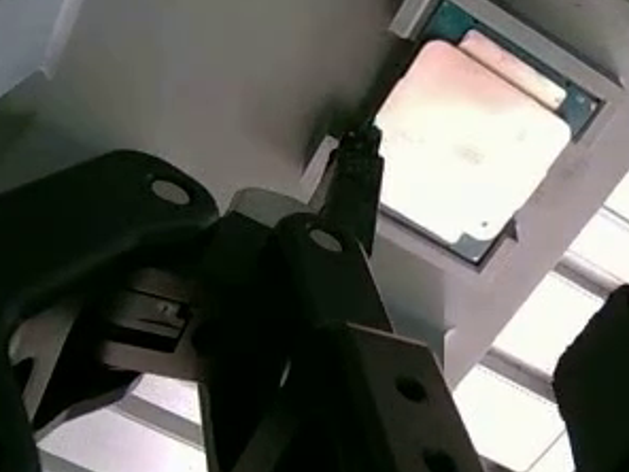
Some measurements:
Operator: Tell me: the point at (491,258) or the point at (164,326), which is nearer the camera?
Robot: point at (164,326)
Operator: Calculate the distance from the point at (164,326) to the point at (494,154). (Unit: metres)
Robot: 0.123
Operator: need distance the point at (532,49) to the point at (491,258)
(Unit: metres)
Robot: 0.056
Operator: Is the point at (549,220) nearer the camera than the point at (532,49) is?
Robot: no
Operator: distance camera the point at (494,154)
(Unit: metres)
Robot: 0.208
